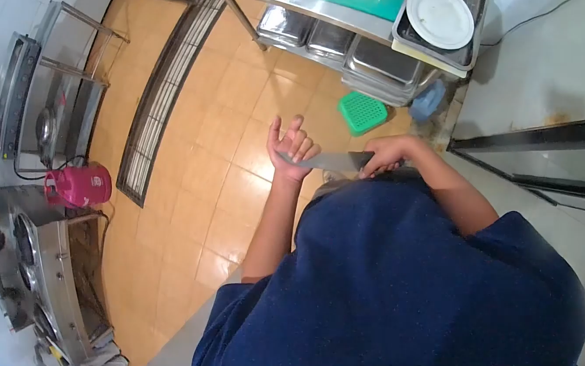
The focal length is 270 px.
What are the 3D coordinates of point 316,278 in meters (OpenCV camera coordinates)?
(0.022, 0.104, 0.279)

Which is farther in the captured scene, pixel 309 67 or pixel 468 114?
pixel 309 67

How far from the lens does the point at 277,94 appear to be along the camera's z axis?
58.23 inches

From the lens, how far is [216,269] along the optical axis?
1757mm

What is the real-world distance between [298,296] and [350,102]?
1.189 metres

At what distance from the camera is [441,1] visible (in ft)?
1.894

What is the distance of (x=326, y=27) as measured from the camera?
1168 mm

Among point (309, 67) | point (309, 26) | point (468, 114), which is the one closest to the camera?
point (468, 114)

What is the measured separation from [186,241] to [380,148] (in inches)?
62.27

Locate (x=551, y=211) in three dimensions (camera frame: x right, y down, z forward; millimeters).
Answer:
(1586, 242, 1092)

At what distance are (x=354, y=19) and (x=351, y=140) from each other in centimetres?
160.2

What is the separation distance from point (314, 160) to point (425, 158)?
22.6 centimetres

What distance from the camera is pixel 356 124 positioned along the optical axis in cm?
132.4

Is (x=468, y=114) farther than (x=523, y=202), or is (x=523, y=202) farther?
(x=523, y=202)

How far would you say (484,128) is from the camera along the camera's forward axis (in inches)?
34.56

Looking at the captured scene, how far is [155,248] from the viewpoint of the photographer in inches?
69.34

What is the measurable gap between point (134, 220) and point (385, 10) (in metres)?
1.948

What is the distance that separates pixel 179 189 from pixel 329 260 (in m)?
1.560

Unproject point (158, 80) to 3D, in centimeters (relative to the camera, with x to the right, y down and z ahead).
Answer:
(-95.8, -66.1, 159.6)

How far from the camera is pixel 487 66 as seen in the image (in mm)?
983

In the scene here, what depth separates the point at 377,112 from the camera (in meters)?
1.295

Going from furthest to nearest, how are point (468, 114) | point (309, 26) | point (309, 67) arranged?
point (309, 67)
point (309, 26)
point (468, 114)
